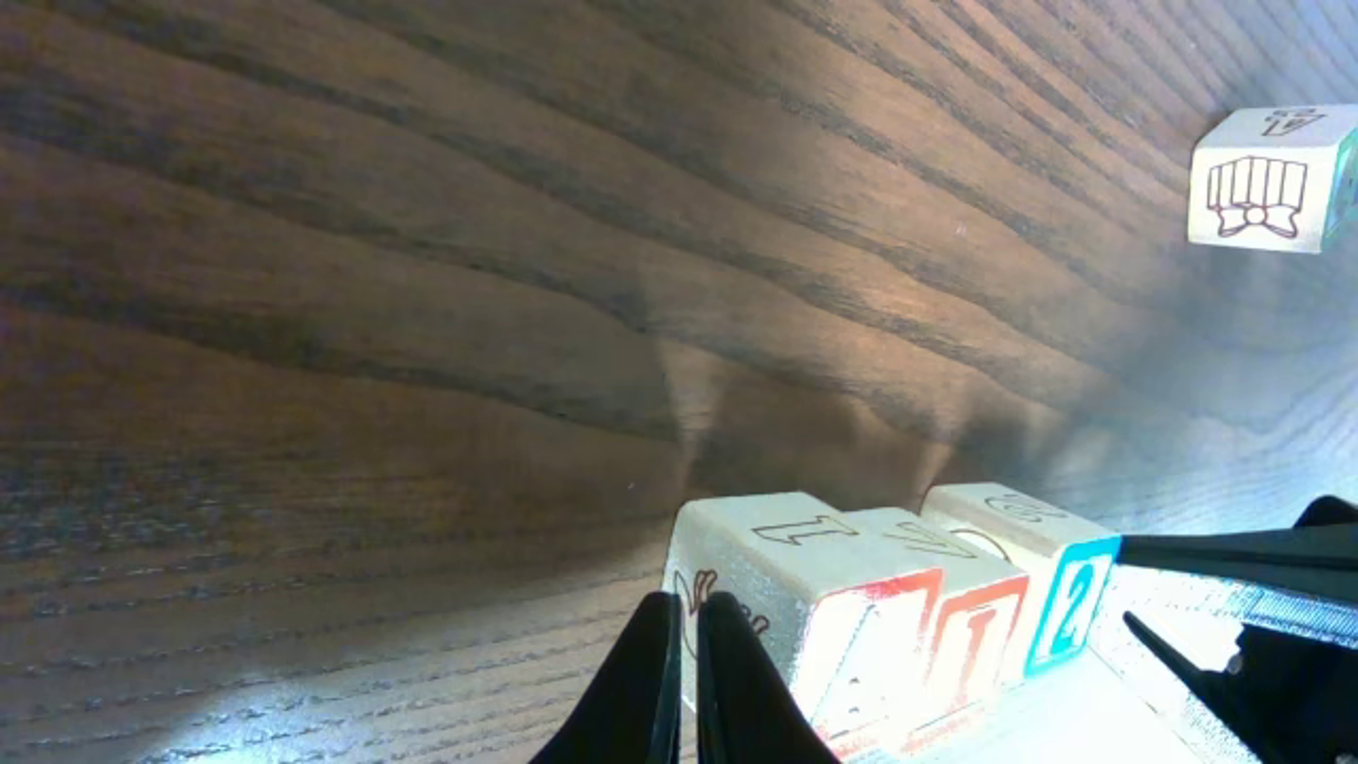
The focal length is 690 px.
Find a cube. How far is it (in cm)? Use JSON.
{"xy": [837, 593], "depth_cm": 9.0}
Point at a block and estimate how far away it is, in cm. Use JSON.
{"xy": [1057, 544], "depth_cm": 13.4}
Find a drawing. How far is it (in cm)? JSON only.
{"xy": [1257, 187], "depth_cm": 18.0}
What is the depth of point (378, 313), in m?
0.076
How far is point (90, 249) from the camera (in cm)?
6.0
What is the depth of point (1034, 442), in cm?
17.8
